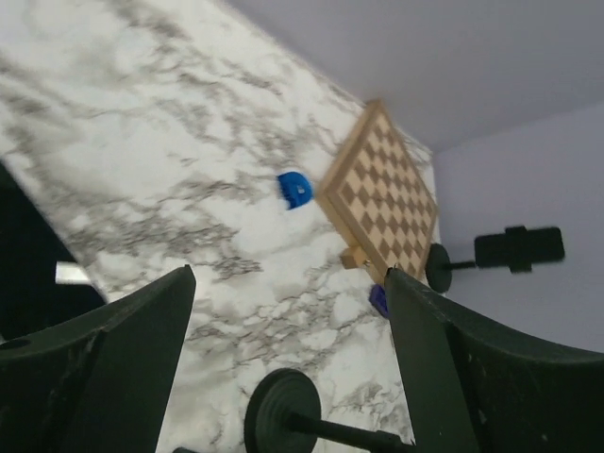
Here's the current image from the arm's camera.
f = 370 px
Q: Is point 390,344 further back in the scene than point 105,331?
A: yes
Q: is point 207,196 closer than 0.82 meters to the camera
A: yes
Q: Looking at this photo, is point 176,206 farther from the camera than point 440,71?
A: no
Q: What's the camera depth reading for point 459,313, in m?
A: 0.10 meters
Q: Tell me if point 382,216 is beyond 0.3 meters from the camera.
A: yes
